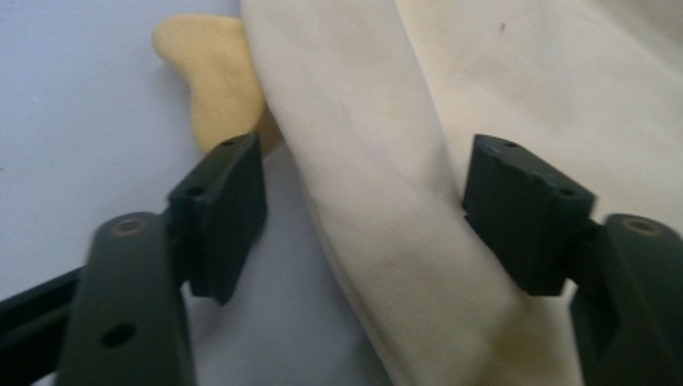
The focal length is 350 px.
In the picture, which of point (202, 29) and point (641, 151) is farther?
point (641, 151)

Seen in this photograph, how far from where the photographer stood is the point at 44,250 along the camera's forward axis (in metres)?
0.092

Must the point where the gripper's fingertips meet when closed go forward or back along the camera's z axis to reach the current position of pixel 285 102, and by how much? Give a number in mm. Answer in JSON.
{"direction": "back", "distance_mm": 24}

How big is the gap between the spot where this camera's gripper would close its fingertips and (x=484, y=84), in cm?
5.4

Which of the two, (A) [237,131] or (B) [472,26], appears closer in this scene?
(A) [237,131]

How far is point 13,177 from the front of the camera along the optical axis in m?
0.097

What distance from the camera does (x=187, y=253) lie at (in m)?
0.067

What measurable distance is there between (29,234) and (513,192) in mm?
123

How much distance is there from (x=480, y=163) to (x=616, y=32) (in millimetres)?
98

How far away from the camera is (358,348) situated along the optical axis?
3.74 inches

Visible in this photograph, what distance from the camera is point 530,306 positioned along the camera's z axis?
80 millimetres

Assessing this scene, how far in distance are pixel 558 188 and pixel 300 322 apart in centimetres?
7.0

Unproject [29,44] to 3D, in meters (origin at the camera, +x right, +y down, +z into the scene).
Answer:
(-0.099, -0.047, 0.110)

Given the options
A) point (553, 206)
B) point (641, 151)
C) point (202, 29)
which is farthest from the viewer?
point (641, 151)

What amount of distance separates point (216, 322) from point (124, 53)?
91 mm

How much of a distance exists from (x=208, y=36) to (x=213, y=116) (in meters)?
0.022

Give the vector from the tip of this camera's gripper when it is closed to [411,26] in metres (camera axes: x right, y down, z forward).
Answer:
(0.019, -0.052, 0.010)

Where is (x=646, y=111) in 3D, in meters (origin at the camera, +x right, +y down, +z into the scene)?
(0.107, -0.029, 0.122)

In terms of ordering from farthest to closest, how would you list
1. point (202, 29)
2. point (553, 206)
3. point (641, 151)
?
point (641, 151), point (202, 29), point (553, 206)

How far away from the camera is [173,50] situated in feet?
0.310

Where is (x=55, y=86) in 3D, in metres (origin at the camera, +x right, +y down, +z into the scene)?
(-0.088, -0.033, 0.107)

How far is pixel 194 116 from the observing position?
0.086 metres

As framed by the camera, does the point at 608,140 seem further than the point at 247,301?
Yes

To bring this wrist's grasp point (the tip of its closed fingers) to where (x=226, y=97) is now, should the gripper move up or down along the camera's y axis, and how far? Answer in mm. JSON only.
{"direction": "up", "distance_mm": 19}

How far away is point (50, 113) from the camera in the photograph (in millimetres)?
104

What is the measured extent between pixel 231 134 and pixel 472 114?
7.1cm

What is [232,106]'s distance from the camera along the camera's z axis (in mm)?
87
